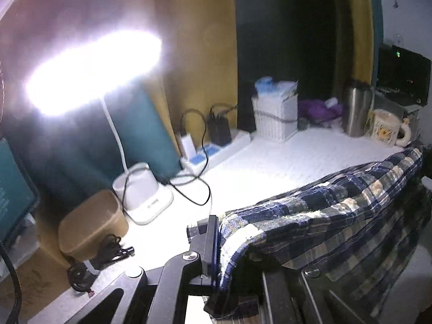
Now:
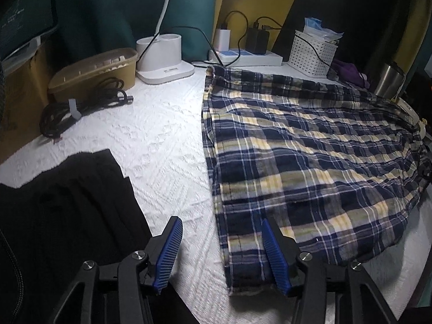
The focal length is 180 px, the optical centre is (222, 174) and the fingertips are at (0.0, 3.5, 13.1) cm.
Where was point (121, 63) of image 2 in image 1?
[111, 221]
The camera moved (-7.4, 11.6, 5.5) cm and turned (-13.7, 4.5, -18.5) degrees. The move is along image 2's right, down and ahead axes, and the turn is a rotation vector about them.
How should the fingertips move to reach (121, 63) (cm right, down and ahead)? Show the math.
Same point in image 1: (111, 221)
Lens distortion: too large to triangulate
Depth by eye ≈ 19.7 cm
Right of the camera ≈ -15.0 cm
Down from the camera ≈ -16.5 cm
From the fingertips = (right, down, depth) − fingertips = (-15.0, -16.5, 19.7) − (0.0, 3.5, 13.1) = (-15.0, -20.0, 6.6) cm
Is that point where the fingertips would close? no
